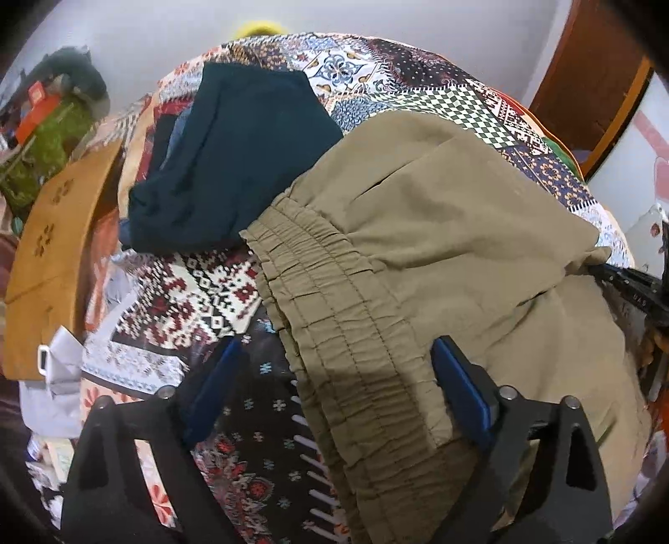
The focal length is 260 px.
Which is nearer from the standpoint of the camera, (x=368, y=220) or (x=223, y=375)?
(x=223, y=375)

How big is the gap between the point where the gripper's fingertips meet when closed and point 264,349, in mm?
40

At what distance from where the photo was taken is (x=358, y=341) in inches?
4.22

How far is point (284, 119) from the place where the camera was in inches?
11.26

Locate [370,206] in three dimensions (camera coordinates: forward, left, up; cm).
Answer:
(15.3, -2.1, 3.9)

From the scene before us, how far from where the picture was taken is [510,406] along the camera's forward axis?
58mm

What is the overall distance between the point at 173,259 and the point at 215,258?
0.156ft

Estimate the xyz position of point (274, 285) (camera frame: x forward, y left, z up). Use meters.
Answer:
(0.136, 0.034, -0.009)

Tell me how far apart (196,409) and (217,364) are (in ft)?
0.076

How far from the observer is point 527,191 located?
0.488 ft

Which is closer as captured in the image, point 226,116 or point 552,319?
point 552,319

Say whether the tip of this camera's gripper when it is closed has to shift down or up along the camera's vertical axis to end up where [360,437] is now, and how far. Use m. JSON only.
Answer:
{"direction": "down", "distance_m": 0.031}

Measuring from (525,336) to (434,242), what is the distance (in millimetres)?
76

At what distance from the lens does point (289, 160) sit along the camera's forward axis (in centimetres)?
25.4

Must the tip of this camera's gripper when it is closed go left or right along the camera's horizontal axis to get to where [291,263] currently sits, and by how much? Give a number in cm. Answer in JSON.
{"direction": "left", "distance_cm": 2.5}

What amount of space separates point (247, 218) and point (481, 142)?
22.1cm

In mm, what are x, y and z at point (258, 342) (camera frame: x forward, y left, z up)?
(136, 44, -41)

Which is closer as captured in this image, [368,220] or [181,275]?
[368,220]

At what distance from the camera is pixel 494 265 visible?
125 millimetres

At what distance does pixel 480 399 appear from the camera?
6.4cm

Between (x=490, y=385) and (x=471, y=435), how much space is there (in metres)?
0.019

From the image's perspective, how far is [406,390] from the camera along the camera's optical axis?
90 mm

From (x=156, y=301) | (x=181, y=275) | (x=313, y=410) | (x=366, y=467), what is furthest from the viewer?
(x=181, y=275)

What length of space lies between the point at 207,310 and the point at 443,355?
0.179 meters

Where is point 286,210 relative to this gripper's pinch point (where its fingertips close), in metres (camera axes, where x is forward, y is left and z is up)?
(0.053, 0.036, 0.079)

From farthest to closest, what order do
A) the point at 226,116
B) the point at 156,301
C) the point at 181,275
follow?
1. the point at 226,116
2. the point at 181,275
3. the point at 156,301

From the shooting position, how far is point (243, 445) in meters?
0.107
